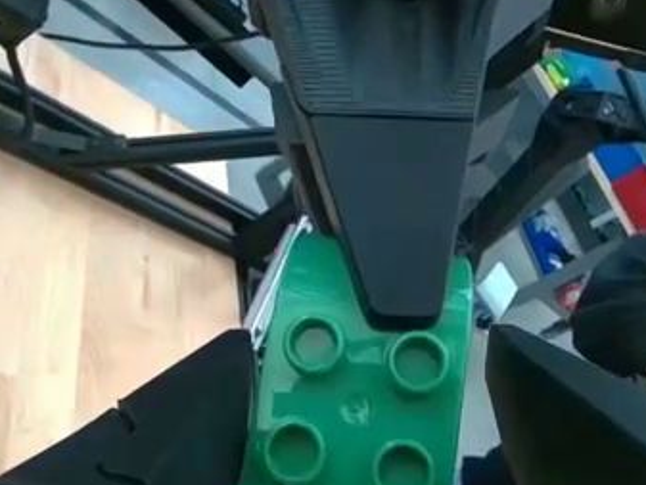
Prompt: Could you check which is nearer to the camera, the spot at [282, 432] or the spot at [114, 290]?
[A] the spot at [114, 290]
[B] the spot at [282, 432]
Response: B

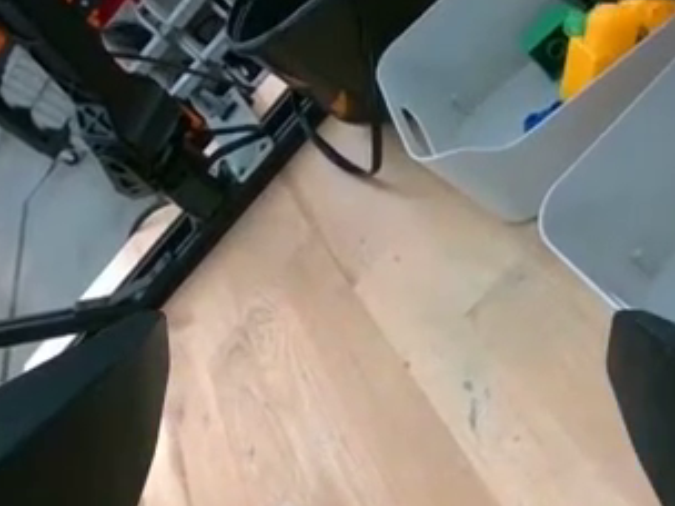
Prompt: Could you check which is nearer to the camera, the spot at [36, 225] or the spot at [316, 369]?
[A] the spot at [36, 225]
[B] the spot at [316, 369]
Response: B

